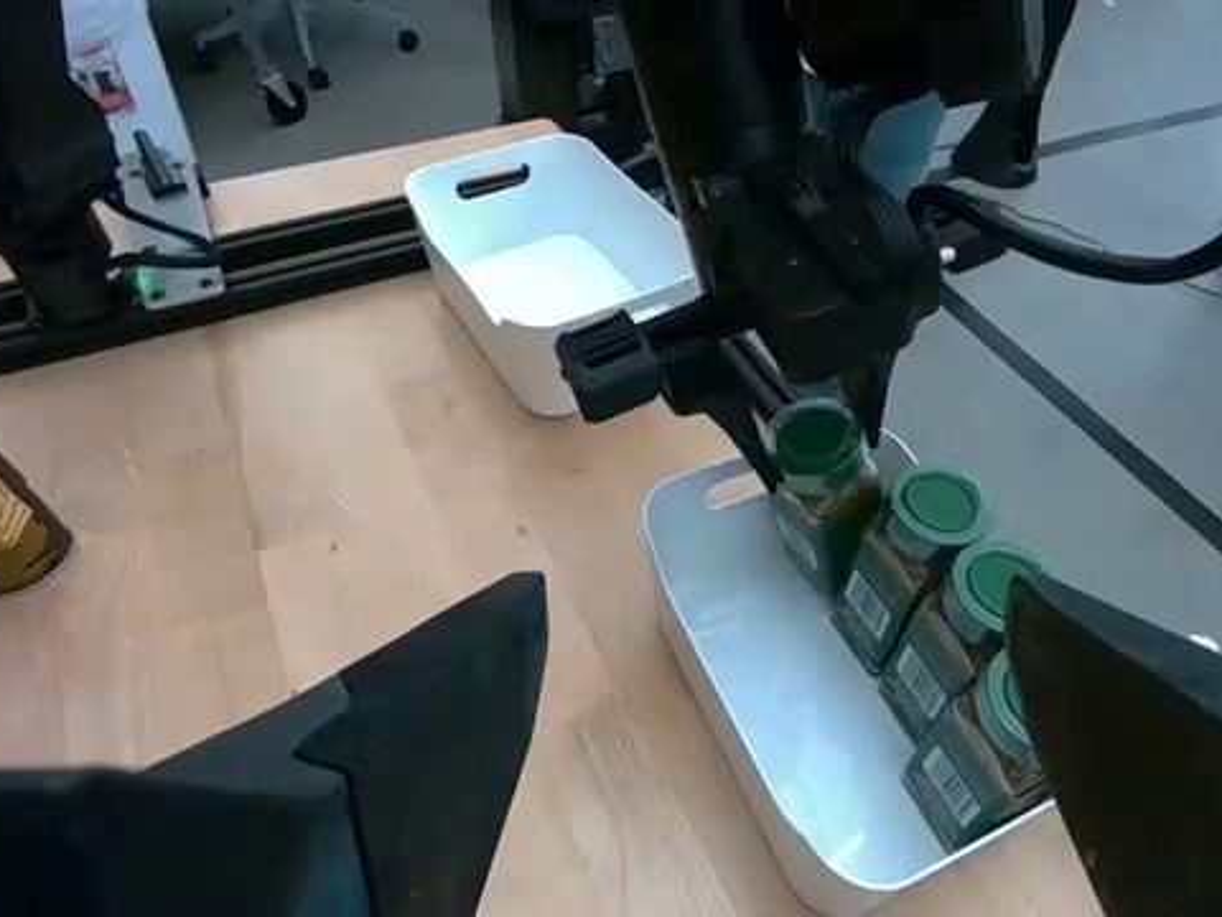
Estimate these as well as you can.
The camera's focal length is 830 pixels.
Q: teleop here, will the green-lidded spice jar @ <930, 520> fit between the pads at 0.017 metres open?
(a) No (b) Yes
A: (a) No
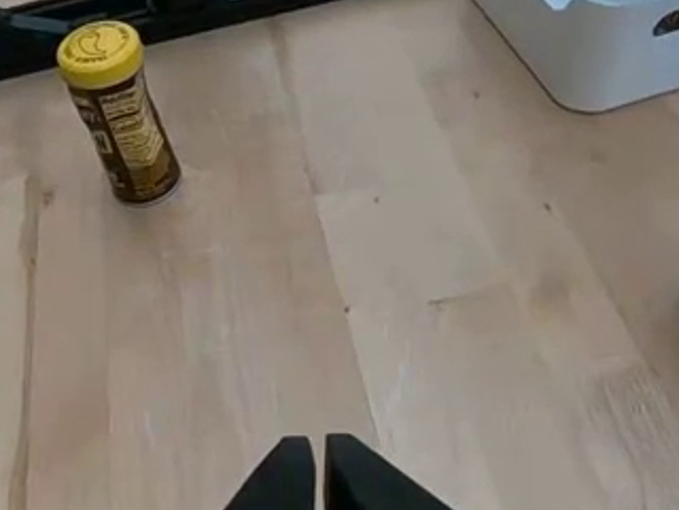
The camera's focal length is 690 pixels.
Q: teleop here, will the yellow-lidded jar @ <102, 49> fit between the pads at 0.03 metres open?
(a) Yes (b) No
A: (b) No
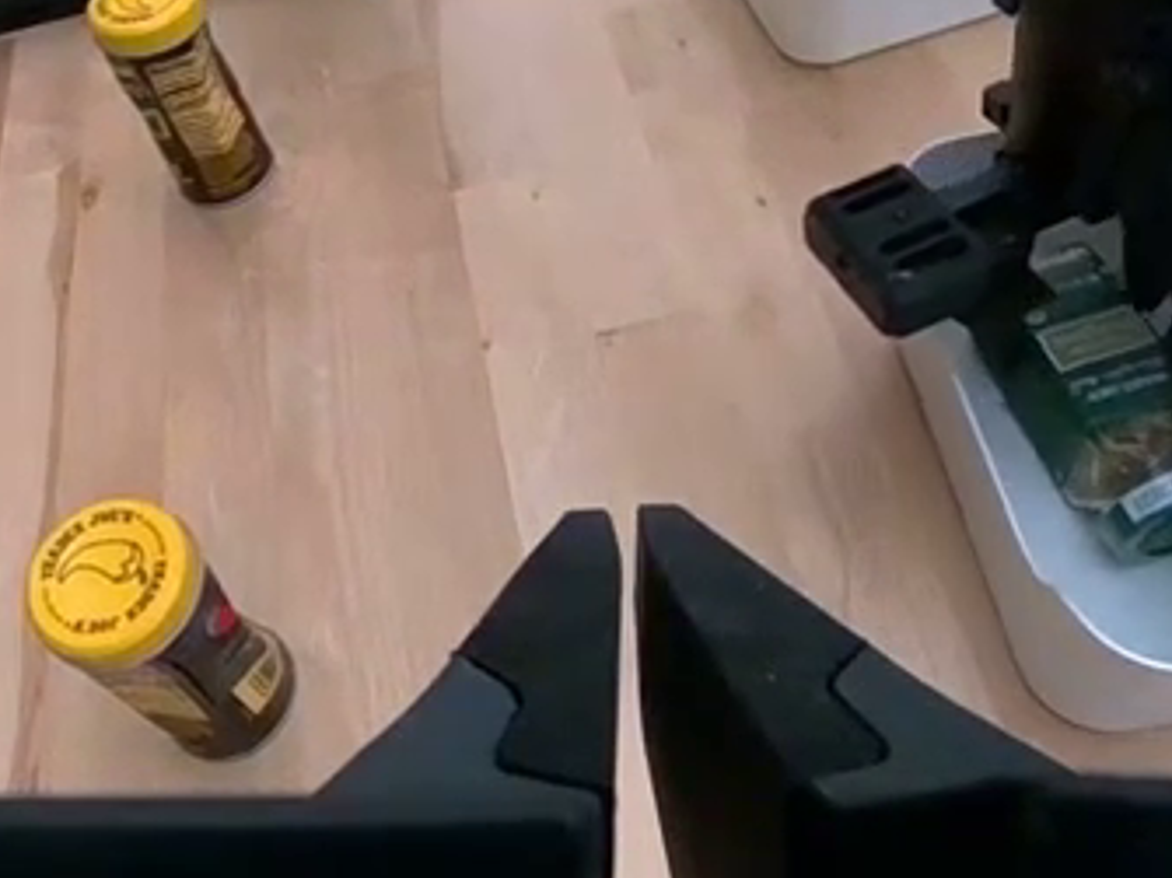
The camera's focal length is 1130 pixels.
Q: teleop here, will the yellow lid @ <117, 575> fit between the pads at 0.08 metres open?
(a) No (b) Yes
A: (b) Yes
